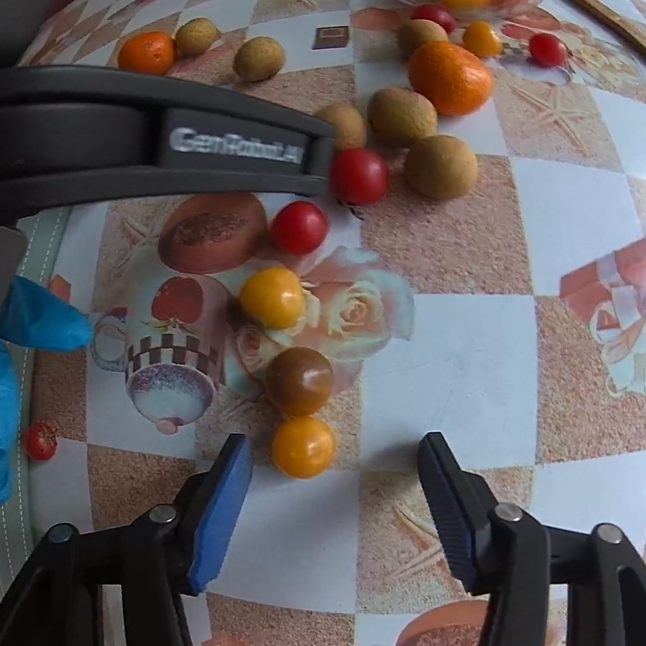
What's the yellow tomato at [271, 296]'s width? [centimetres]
My estimate is 2.1 centimetres.
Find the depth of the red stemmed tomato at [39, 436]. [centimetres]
About 13.5 centimetres.
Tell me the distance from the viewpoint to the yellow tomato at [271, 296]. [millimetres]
I'd say 118 millimetres.
